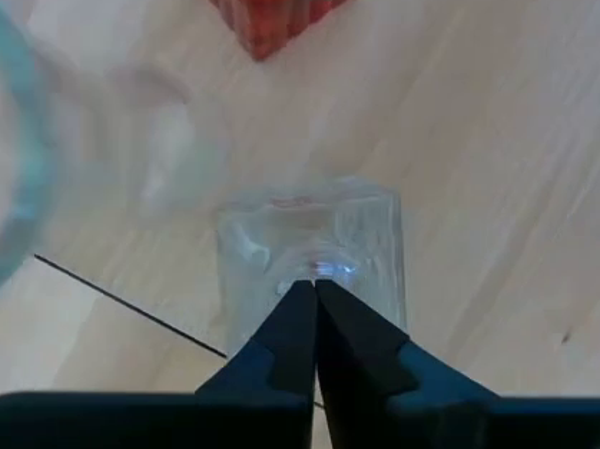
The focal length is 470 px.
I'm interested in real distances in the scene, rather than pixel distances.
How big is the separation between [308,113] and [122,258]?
12.1 centimetres

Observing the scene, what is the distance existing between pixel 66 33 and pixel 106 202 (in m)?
0.085

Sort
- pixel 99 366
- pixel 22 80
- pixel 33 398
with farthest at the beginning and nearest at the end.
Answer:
1. pixel 99 366
2. pixel 22 80
3. pixel 33 398

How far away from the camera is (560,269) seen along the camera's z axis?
0.841ft

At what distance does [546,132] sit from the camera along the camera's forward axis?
24.3 centimetres

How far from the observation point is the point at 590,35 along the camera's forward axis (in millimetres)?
235

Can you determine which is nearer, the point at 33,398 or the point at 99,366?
the point at 33,398

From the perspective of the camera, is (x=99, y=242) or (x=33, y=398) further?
(x=99, y=242)

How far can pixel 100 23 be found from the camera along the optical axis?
0.218m

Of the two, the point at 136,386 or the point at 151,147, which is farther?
the point at 136,386

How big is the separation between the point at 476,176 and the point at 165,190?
0.158 metres

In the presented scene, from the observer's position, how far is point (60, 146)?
0.739ft

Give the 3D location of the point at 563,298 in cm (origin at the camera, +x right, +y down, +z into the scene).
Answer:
(14.1, 4.0, 25.9)

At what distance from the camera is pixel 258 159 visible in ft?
0.764

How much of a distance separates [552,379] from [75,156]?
284 mm

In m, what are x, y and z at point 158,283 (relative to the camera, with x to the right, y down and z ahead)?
(-0.075, 0.031, 0.239)

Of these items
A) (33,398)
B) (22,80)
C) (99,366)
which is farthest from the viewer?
(99,366)

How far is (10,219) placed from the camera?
0.751 ft

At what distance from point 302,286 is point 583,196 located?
0.212 m

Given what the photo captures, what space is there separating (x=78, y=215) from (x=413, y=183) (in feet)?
0.567

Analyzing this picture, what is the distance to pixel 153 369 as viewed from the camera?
24.8 centimetres

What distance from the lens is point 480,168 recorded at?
24.2 centimetres

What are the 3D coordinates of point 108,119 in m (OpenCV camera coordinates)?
(-0.097, -0.053, 0.225)
